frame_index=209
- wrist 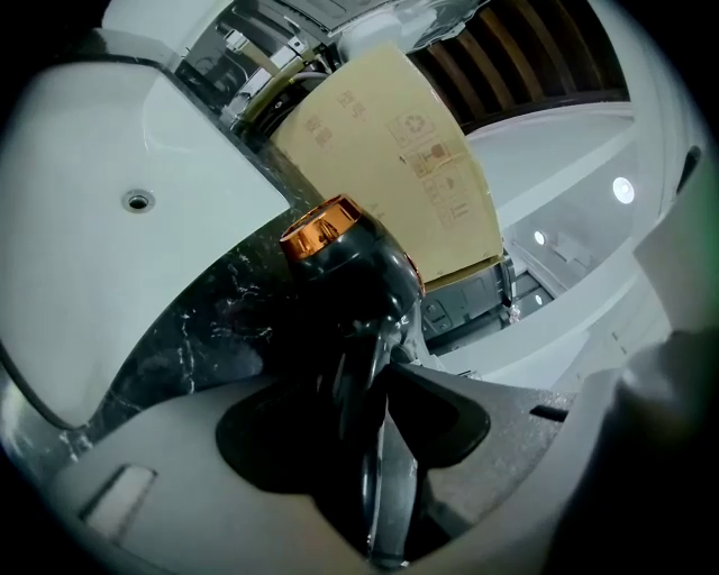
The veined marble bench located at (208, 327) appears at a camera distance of 74 mm.
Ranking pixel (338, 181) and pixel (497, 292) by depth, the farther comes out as pixel (497, 292).
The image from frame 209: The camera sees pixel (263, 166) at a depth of 200 mm.
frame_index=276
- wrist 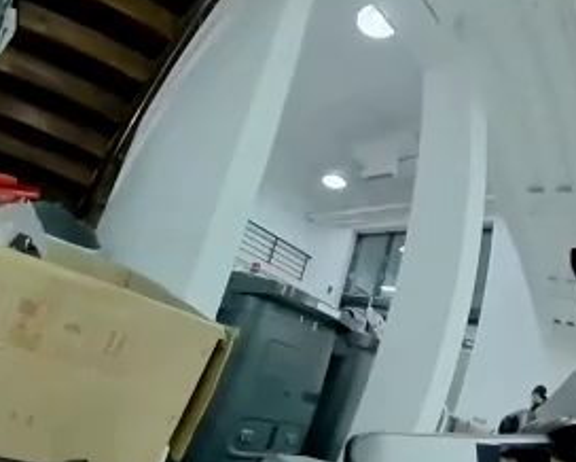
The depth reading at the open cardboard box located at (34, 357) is 283 mm.
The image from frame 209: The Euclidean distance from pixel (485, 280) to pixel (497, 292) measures 160 mm.
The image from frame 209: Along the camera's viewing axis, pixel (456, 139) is 215 mm out.
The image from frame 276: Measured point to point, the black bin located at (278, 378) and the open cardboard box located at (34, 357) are 814 mm apart.
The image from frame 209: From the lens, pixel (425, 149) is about 239 mm away.
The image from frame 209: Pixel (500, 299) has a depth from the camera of 881 mm.
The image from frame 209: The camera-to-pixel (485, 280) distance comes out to 791 mm.
